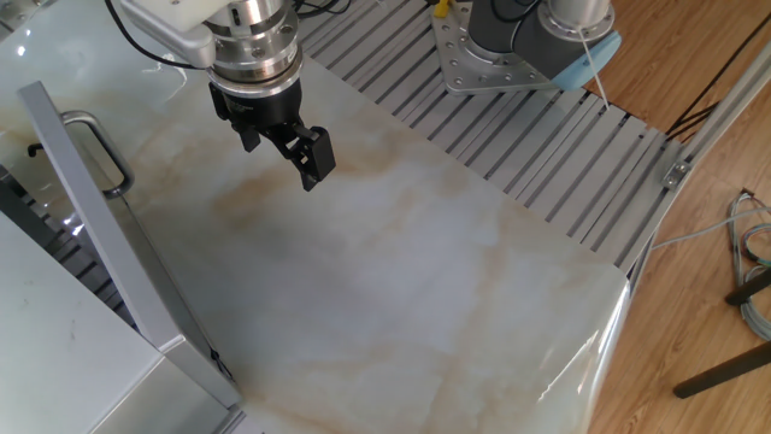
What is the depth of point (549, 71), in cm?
90.0
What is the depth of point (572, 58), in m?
0.86
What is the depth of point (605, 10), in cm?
79.2
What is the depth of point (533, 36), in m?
0.89
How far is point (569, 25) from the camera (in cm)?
81.9
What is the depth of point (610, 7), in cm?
79.4
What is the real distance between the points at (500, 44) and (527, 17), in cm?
8.9
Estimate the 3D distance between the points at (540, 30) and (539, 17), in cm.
2.0
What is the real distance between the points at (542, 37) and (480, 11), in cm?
13.9
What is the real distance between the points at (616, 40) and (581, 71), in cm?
7.0
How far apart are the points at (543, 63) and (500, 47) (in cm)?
11.3
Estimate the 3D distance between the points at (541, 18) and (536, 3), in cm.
5.5
